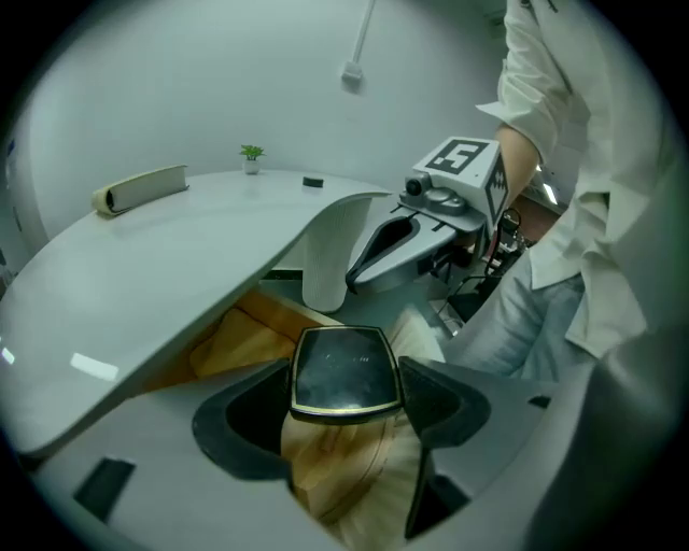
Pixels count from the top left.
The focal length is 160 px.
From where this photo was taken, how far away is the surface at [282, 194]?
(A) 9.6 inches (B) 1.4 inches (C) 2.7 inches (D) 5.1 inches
(A)
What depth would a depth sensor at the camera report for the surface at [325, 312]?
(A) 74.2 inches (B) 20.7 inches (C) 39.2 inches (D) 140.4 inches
(C)
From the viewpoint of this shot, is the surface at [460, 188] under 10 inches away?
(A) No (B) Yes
(B)
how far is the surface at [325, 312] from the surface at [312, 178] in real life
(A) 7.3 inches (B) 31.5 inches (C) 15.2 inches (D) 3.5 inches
(B)
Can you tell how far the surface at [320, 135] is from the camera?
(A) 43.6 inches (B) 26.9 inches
(B)
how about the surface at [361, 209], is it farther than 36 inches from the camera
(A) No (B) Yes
(A)
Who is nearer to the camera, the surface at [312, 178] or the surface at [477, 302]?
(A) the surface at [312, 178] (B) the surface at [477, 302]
(A)
